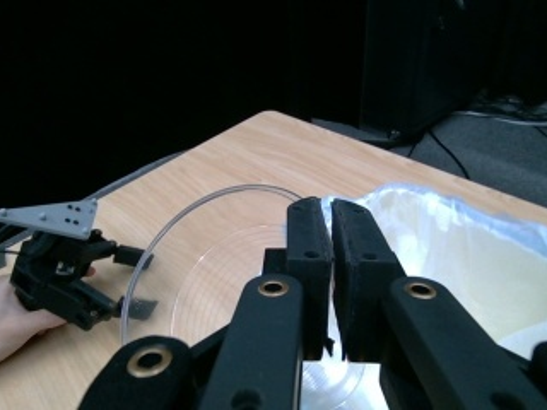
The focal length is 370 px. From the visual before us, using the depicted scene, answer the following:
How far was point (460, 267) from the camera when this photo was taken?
0.881 ft

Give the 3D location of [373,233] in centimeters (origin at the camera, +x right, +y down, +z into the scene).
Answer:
(2.4, 0.7, 8.8)

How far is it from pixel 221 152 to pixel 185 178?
83 mm

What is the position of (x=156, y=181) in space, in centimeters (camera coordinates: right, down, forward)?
(-18.9, -3.7, 61.3)

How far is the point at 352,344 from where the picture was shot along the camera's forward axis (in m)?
0.08

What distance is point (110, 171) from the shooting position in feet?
3.69

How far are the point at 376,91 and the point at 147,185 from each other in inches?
45.50

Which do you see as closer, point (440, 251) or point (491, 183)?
point (440, 251)

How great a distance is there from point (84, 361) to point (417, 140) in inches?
64.01

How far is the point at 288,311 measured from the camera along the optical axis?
64mm

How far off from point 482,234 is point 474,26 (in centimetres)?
165.4

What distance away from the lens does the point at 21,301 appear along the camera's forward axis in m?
0.38

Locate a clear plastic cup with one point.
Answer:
(214, 274)

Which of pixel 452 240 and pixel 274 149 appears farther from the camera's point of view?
pixel 274 149

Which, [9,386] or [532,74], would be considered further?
[532,74]

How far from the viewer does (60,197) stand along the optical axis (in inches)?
41.94

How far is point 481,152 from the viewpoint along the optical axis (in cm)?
156.1

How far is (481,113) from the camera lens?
1.80 meters
